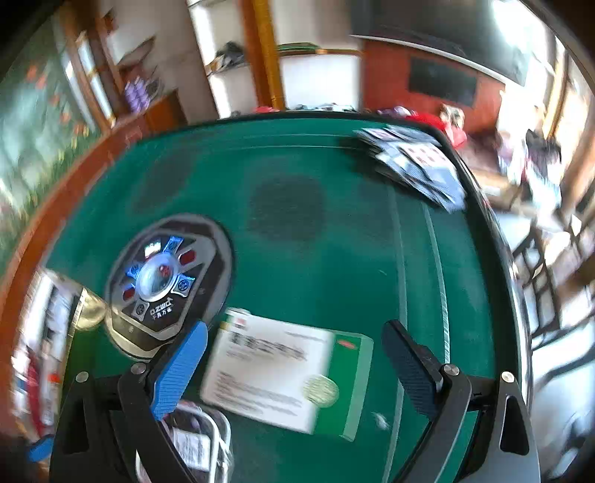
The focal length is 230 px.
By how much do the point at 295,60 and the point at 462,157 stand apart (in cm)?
111.2

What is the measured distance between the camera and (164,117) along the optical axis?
1.134 meters

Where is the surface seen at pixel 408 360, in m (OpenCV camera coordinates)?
(0.047, 0.043, 0.079)

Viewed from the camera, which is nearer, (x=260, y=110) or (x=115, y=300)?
(x=115, y=300)

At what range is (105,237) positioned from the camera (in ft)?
0.963

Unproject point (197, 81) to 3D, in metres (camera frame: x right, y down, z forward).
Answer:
(-0.659, -1.181, 1.105)

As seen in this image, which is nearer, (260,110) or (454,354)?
(454,354)

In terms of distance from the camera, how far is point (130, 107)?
91.9 centimetres

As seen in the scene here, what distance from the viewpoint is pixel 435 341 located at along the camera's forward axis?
166 mm

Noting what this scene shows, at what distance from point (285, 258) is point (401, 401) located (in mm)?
175

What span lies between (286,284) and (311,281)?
2.4 cm

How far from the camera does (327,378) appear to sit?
16.3cm

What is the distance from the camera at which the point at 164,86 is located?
43.24 inches

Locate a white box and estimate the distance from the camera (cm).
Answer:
[282, 375], 16.7 cm

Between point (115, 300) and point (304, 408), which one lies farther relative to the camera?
point (115, 300)

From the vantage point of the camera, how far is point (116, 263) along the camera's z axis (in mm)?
256

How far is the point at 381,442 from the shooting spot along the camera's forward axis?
0.125 metres

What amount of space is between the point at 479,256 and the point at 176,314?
34.5 centimetres
